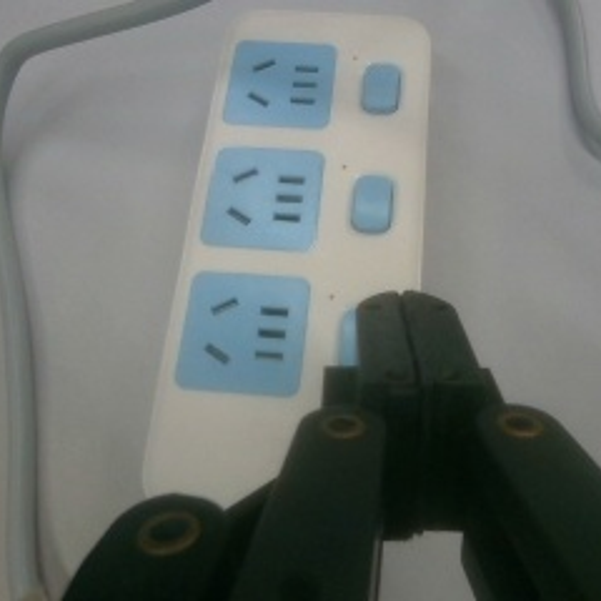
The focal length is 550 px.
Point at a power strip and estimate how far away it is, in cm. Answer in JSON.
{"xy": [304, 244], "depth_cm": 16.0}
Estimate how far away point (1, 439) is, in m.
0.17
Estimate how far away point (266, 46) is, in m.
0.18
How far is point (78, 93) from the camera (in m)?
0.21
